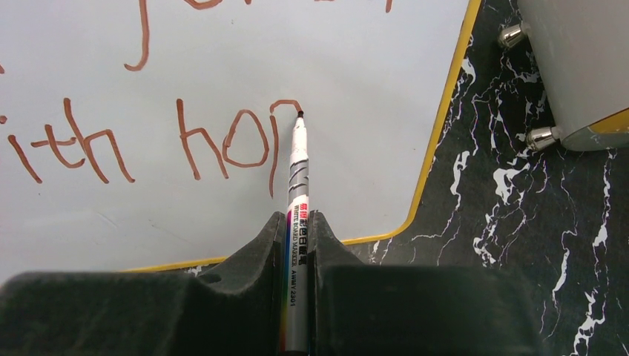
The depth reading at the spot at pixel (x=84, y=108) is 16 centimeters.
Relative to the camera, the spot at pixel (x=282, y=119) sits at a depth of 19 centimeters.
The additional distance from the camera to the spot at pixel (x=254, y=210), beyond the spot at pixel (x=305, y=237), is 11 centimeters.
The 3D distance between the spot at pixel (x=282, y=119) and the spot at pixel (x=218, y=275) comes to 13 centimeters.
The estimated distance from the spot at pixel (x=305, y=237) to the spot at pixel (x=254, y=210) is 12 centimeters.
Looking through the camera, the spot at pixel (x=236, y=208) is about 23 centimeters away.
